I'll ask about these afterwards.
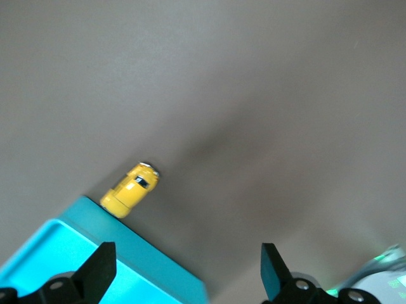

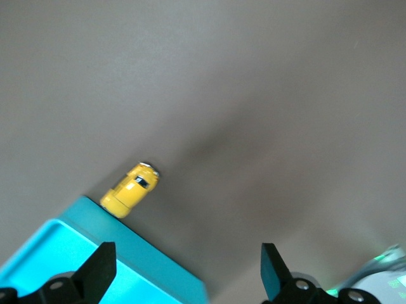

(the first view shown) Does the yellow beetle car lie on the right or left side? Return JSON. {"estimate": "left"}
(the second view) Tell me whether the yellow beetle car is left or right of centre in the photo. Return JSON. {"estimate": "left"}
